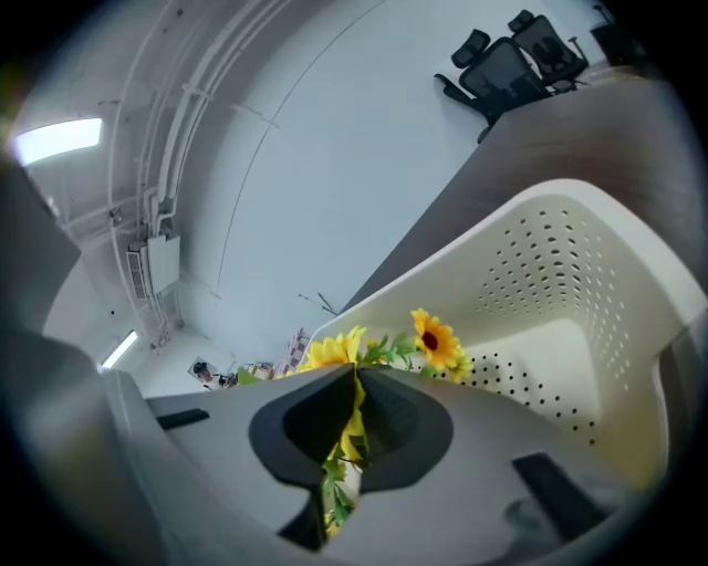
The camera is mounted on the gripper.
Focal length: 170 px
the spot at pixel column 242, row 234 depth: 1.71 metres
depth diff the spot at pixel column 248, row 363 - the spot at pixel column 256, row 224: 1.57 metres
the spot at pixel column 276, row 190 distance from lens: 1.46 metres
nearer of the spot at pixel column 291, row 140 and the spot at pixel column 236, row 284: The spot at pixel column 291, row 140
